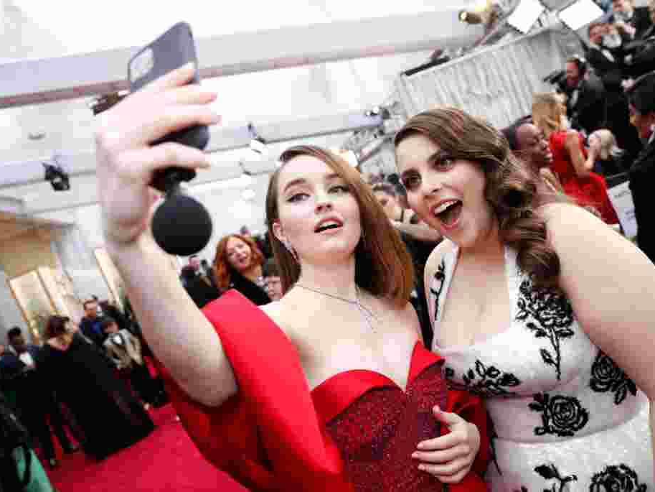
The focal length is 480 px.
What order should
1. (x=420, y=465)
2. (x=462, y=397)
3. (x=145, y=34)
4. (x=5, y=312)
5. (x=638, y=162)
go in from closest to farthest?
1. (x=420, y=465)
2. (x=462, y=397)
3. (x=638, y=162)
4. (x=145, y=34)
5. (x=5, y=312)

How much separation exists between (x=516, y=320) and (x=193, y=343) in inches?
31.1

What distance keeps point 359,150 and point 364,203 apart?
12912 millimetres

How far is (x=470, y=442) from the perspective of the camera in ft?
3.61

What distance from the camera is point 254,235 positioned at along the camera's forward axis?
15.6 meters

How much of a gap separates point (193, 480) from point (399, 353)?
10.5ft

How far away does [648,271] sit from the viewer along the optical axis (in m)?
1.07

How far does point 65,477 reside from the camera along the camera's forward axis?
5041 millimetres

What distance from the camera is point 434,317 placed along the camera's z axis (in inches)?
56.1

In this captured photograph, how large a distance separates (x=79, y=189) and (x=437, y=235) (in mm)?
11845

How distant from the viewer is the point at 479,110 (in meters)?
8.58

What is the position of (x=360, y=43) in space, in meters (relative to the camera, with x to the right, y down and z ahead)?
(0.45, -2.76, 6.56)

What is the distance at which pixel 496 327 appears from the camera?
3.96 feet

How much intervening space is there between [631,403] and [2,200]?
12489 millimetres

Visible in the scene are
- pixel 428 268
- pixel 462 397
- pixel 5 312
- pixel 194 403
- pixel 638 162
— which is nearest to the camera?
pixel 194 403

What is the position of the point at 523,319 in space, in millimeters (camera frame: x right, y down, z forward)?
(473, 177, 1165)

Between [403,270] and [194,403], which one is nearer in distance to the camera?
[194,403]

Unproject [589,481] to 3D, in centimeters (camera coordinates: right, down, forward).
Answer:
(63, 56, 115)

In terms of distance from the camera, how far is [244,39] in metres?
6.02

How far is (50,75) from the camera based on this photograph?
17.8 feet

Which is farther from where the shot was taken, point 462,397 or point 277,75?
point 277,75

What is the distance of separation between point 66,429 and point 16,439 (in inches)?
230
